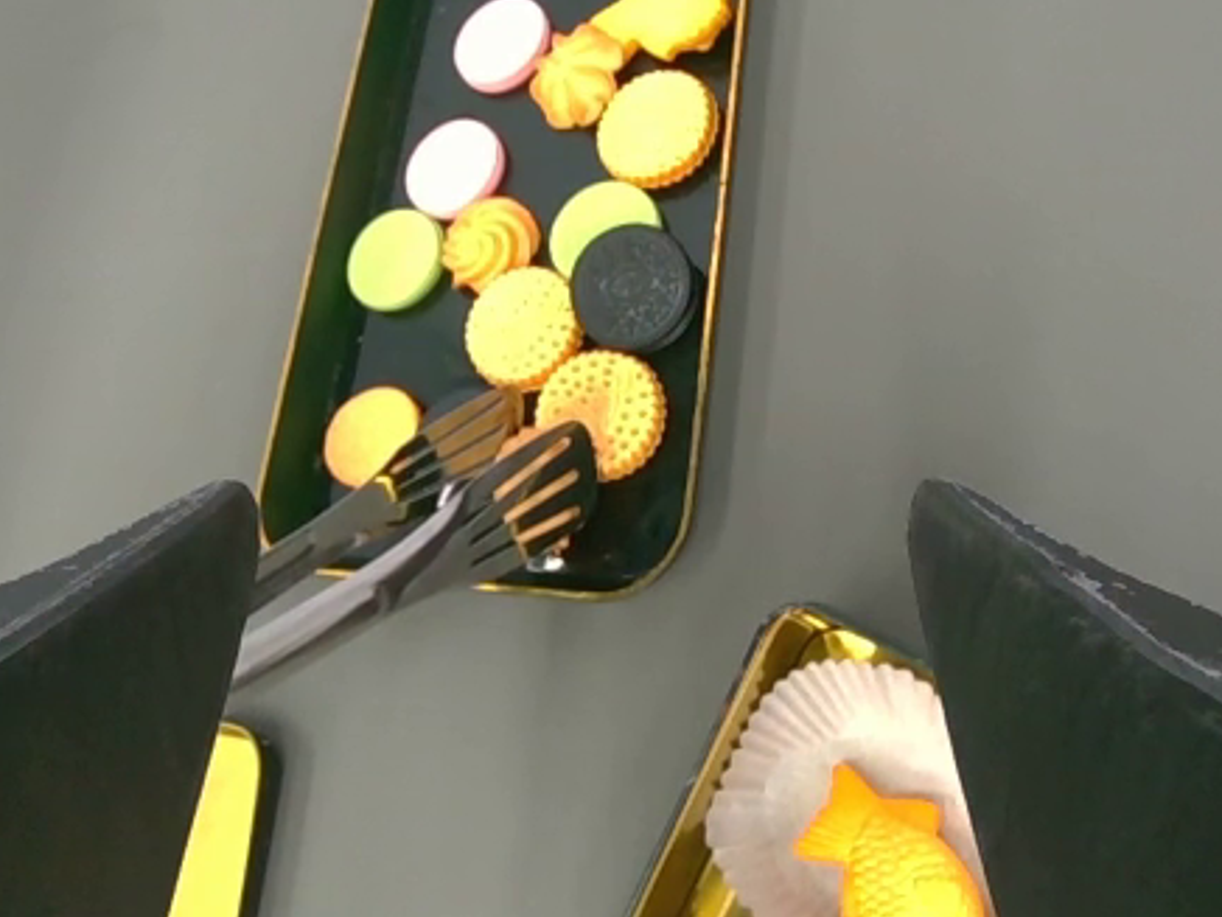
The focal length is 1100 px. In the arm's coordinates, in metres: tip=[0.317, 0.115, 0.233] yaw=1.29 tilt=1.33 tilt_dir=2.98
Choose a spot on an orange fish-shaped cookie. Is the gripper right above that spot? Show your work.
Orange fish-shaped cookie: pixel (909, 904)
Where the gripper would land: (873, 685)
Offset right in the picture ≈ 0.004 m
Offset up in the picture ≈ -0.055 m
Picture right, in the arm's axes = (cos(yaw), sin(yaw)) = (cos(1.29), sin(1.29)) = (0.277, 0.961)
Picture up, in the arm's axes = (-sin(yaw), cos(yaw)) = (-0.961, 0.277)
Move = offset right × picture right + offset up × picture up = 0.004 × (0.277, 0.961) + (-0.055) × (-0.961, 0.277) = (0.054, -0.011) m
Target = tip + move = (0.317, 0.115) + (0.054, -0.011) = (0.371, 0.104) m
Length of the move = √(0.054² + (-0.011)²) = 0.055 m
Lined up (within 0.02 m)? 0.055 ≥ 0.02, so no
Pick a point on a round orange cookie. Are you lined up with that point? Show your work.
Round orange cookie: pixel (603, 388)
Where the gripper would land: (873, 685)
Offset right in the picture ≈ -0.085 m
Offset up in the picture ≈ 0.107 m
Picture right, in the arm's axes = (cos(yaw), sin(yaw)) = (cos(1.29), sin(1.29)) = (0.277, 0.961)
Picture up, in the arm's axes = (-sin(yaw), cos(yaw)) = (-0.961, 0.277)
Move = offset right × picture right + offset up × picture up = -0.085 × (0.277, 0.961) + 0.107 × (-0.961, 0.277) = (-0.126, -0.052) m
Target = tip + move = (0.317, 0.115) + (-0.126, -0.052) = (0.191, 0.063) m
Length of the move = √((-0.126)² + (-0.052)²) = 0.136 m
Lined up (within 0.02 m)? 0.136 ≥ 0.02, so no
